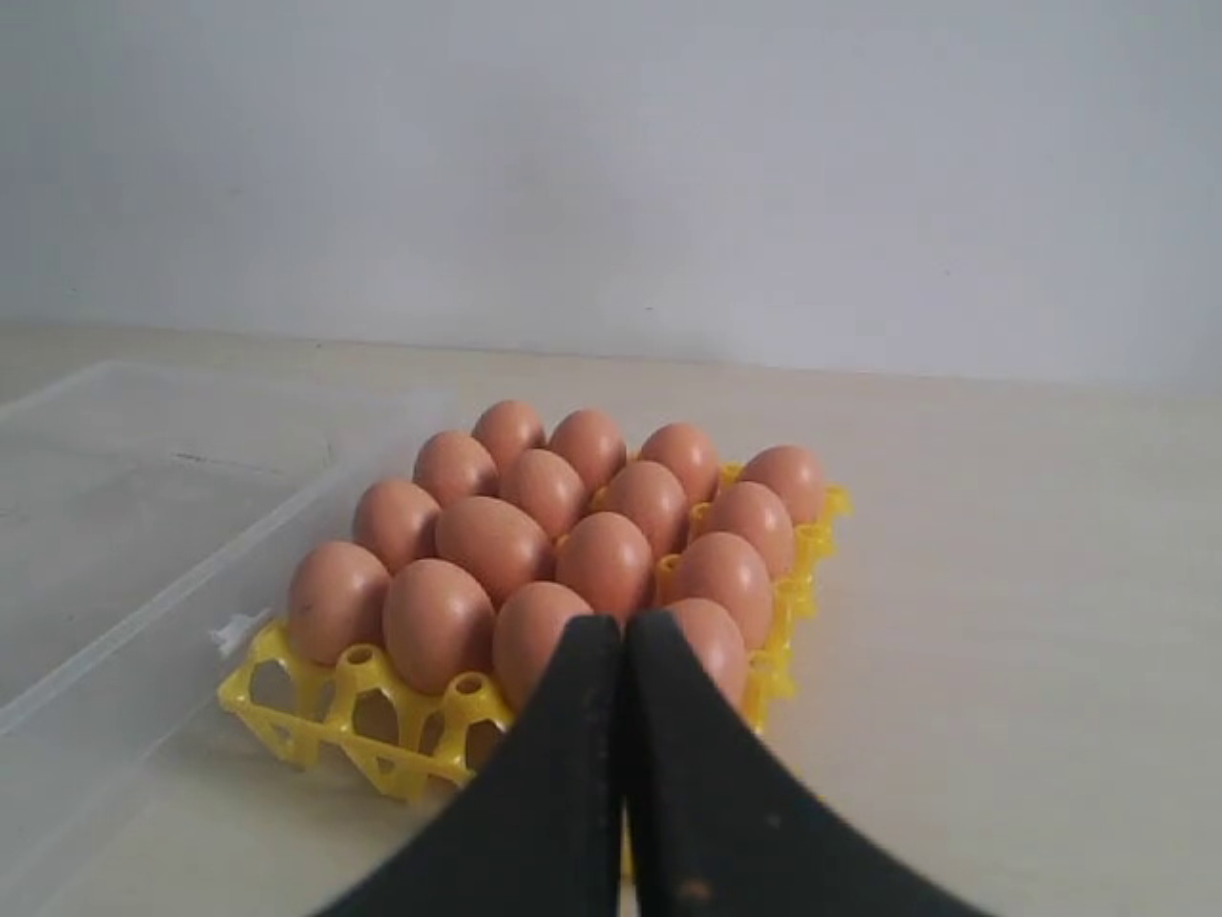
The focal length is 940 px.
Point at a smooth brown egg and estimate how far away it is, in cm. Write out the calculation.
Pixel: (440, 616)
Edge pixels: (438, 560), (438, 694)
Apparent span = 694 − 560 = 134 px
Real span ≈ 4.9 cm
Depth = focal length × real span / apparent span = 940 × 4.9 / 134 = 34.4 cm
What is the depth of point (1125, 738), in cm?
37.5
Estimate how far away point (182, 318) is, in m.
0.820
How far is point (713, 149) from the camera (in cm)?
65.3
